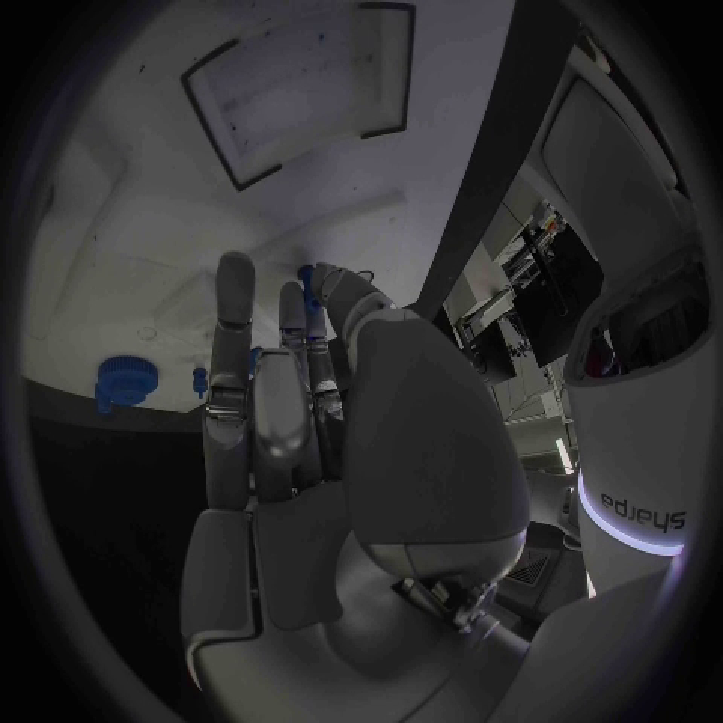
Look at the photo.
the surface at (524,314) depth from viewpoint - 34 in
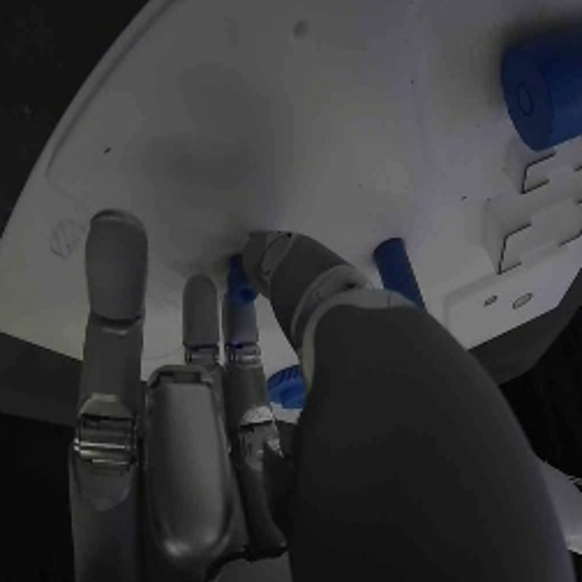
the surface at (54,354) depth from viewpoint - 6 in
